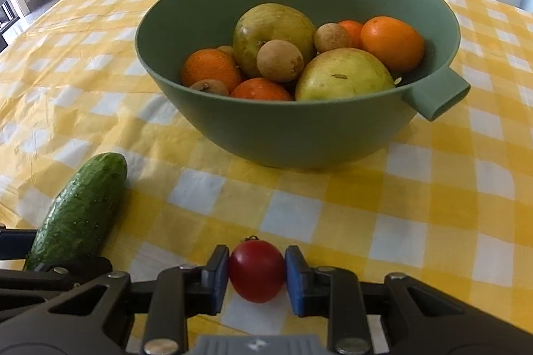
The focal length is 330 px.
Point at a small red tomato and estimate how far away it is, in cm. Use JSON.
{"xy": [256, 271], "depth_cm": 13.4}
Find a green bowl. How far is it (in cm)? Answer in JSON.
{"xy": [298, 131], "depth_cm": 14.0}
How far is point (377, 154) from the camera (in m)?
0.200
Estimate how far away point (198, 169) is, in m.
0.213
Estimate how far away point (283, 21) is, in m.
0.196
